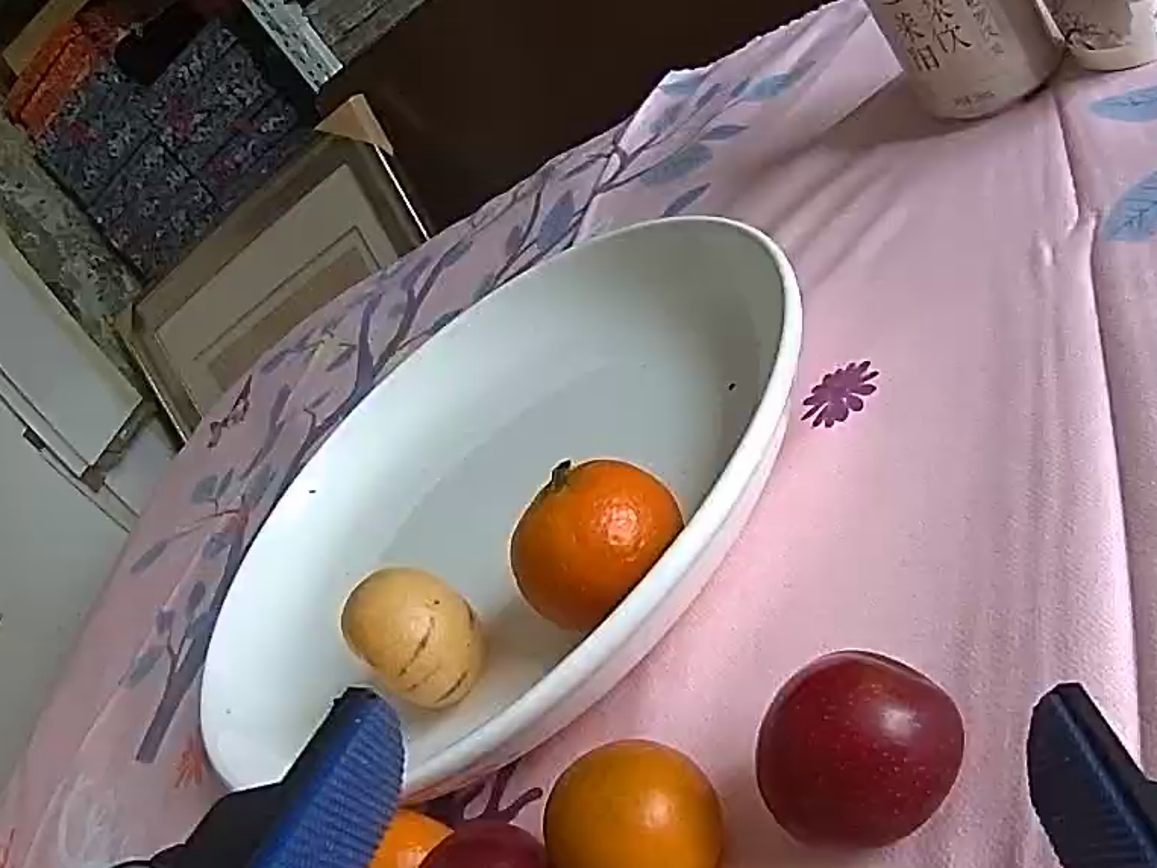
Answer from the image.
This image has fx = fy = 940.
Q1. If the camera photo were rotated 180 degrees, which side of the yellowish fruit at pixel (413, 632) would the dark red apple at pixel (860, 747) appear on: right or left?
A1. Left.

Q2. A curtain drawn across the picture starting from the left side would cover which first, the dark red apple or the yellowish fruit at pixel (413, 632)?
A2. The yellowish fruit.

